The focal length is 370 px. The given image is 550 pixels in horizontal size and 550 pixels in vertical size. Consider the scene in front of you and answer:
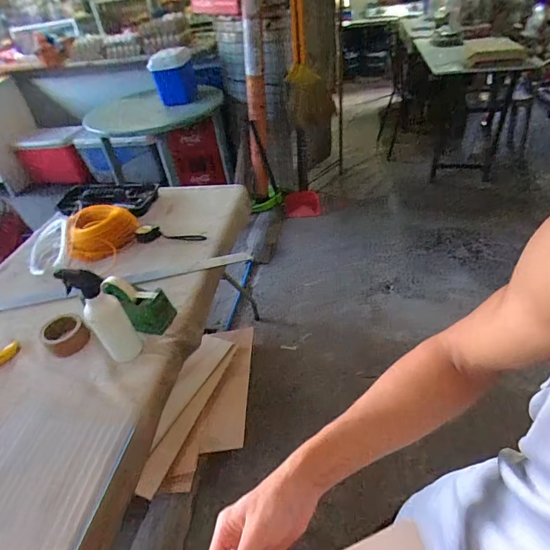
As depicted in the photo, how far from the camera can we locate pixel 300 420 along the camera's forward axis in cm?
154.9

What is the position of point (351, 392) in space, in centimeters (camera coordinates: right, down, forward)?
(35.0, 53.3, 169.9)

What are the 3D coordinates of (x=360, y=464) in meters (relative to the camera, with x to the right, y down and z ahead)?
(0.088, 0.195, 0.384)

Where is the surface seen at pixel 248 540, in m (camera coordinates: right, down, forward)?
(-0.023, 0.233, 0.327)

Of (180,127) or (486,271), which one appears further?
(180,127)

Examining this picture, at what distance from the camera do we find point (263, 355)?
5.661ft

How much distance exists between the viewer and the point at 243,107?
2.562 meters

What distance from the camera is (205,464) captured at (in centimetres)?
135.6

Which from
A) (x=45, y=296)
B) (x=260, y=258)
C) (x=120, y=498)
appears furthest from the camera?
(x=260, y=258)

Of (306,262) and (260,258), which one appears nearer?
(306,262)

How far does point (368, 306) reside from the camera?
197.3cm

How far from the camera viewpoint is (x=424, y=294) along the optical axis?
1938 mm

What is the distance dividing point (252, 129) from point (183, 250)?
1833 mm

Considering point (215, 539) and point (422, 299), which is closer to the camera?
point (215, 539)

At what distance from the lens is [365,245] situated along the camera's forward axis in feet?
6.805

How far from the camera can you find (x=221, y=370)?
1.630 meters

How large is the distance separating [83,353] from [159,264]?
1.133 feet

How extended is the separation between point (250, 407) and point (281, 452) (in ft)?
0.697

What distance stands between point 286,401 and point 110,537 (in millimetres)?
763

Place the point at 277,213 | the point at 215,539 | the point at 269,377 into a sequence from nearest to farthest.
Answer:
the point at 215,539
the point at 269,377
the point at 277,213

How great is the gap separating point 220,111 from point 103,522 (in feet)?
7.101

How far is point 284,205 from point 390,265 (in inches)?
35.50

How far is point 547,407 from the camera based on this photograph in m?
0.230
